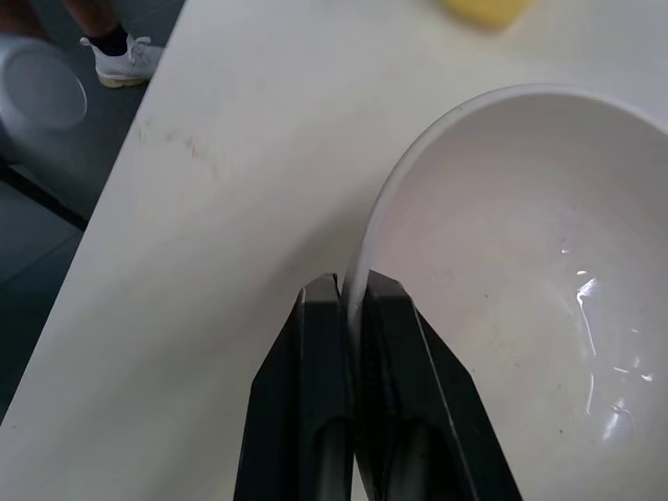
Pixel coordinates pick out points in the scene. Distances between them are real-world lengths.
Judging from the image, how far is pixel (582, 452) from pixel (304, 167)? around 160 mm
Pixel (143, 240): less than 80 mm from camera? Write 1 for yes and 0 for no. 0
Determine whether pixel (304, 167) is located at a distance greater than 130 mm from the camera. Write 1 for yes and 0 for no. 1
Pick the nearer of pixel (323, 198) and pixel (555, 394). pixel (555, 394)
How much distance separates the camera from pixel (582, 452)? around 140 mm
distance camera pixel (662, 409) around 139 mm
depth from camera for pixel (109, 324) around 158 mm
Please compute the straight-line distance between pixel (555, 394) and pixel (143, 240). around 168 mm
